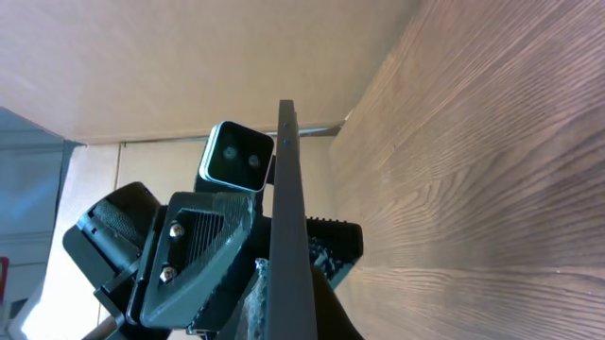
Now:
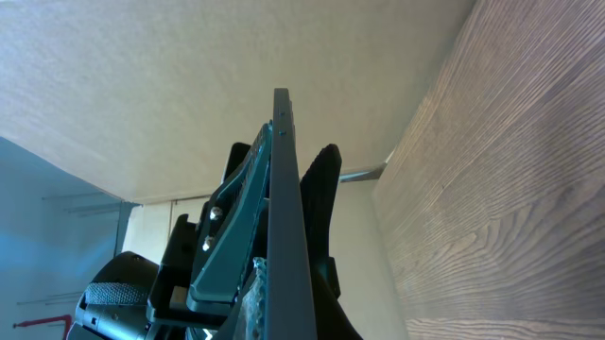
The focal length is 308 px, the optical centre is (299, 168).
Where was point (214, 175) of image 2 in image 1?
[166, 118]
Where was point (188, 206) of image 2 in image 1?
[138, 149]
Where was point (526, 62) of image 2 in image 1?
[485, 26]
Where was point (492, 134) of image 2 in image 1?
[445, 97]
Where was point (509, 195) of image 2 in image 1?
[451, 156]
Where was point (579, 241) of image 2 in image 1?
[502, 201]
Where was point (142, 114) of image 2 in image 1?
[80, 40]
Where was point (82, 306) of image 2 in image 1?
moved
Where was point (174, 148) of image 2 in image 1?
[120, 84]
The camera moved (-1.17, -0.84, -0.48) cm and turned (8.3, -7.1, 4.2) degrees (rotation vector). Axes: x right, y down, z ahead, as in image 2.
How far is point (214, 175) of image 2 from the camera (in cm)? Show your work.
In image 1: (166, 118)
Lens distortion: small
With the camera's turn undone = (166, 118) rotated by (-8.3, 7.1, -4.2) degrees = (209, 172)
Disparity in x = 209 - 214 = -5 px, too small to triangulate
Depth by eye ~ 80.1 cm
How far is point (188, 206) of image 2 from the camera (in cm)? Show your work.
In image 1: (138, 149)
Lens distortion: small
With the camera's turn undone = (138, 149) rotated by (-8.3, 7.1, -4.2) degrees = (184, 203)
Disparity in x = 184 - 188 = -4 px, too small to triangulate
Depth by eye ~ 98.2 cm
